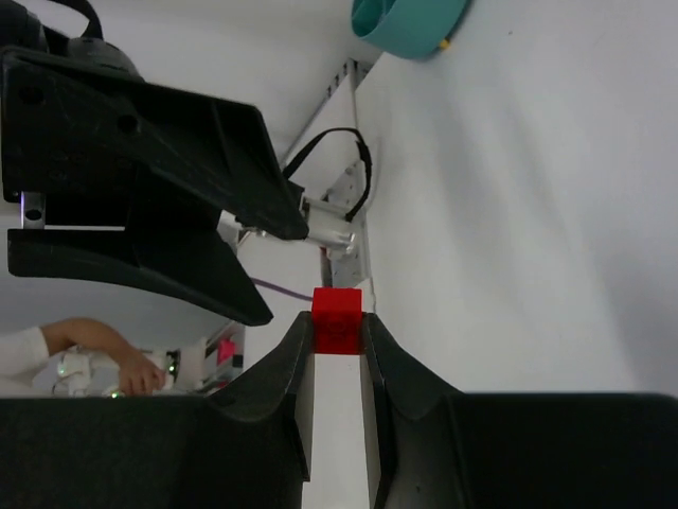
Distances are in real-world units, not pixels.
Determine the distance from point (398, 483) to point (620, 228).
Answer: 12 inches
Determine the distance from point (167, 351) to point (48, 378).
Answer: 11 inches
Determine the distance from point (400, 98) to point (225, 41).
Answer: 14 inches
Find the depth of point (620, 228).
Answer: 11 inches
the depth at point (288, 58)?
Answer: 30 inches
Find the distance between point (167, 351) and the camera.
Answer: 45 inches
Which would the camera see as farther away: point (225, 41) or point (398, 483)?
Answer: point (225, 41)
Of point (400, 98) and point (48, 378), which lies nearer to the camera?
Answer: point (400, 98)
